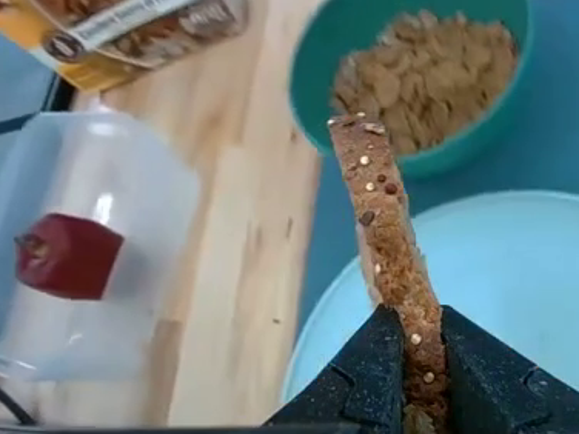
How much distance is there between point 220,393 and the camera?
35.2cm

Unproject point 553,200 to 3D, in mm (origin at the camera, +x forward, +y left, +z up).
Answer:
(256, -145, 9)

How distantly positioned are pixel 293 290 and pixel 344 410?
0.29 m

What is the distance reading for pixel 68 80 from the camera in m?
0.55

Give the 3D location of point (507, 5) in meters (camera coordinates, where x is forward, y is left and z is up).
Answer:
(0.281, -0.128, 0.125)

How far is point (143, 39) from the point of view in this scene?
1.647 feet

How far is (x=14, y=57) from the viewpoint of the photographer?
8.457 feet

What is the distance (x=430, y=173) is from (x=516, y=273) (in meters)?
0.07

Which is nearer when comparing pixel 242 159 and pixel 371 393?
pixel 371 393

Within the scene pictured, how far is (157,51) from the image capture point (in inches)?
20.17

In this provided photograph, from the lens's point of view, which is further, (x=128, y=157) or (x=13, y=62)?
(x=13, y=62)

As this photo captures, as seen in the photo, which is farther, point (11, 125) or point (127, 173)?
point (11, 125)

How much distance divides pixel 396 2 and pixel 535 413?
325 millimetres

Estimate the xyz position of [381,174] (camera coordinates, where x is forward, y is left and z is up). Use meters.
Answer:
(0.112, -0.021, 0.010)

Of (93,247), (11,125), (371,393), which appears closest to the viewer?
(371,393)

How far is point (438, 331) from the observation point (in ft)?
0.29

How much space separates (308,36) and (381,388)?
0.968ft

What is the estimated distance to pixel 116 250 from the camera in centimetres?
39.5

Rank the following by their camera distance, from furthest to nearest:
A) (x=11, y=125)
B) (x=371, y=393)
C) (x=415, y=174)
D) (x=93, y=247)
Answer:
(x=11, y=125)
(x=93, y=247)
(x=415, y=174)
(x=371, y=393)

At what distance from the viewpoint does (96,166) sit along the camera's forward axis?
0.51 m

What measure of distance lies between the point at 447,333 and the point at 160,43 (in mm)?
481

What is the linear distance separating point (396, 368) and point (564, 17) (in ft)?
1.07

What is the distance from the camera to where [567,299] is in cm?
24.4
